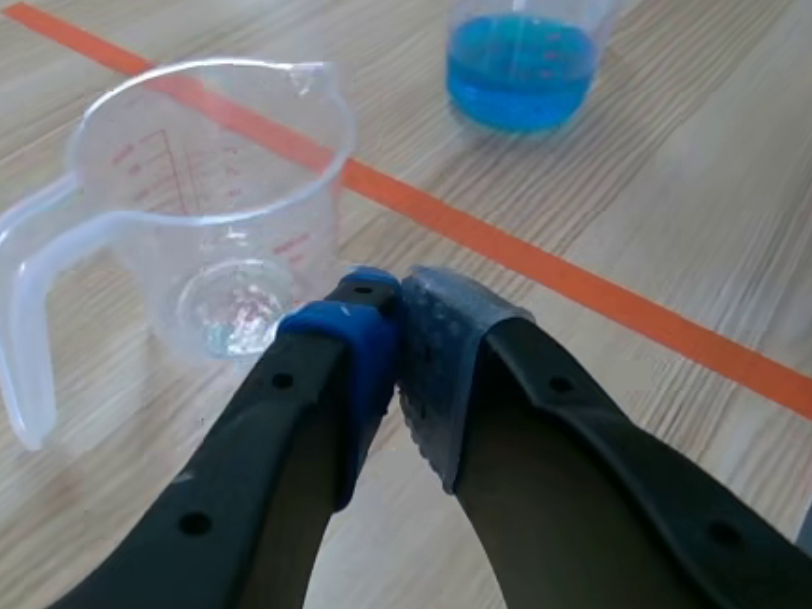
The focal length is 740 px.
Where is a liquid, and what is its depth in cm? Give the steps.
Position in the image: (519, 71)
Opposite edges: (448, 60), (590, 85)
Size in the image = sqrt((590 - 448)^2 + (85 - 60)^2) = 144 px
Physical size: about 7.2 cm
Depth = focal length * physical size / size in the image = 740 * 7.2 / 144 = 37.0 cm
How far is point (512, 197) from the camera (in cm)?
35.3
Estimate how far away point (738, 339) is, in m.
0.291
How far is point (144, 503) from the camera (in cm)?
24.1
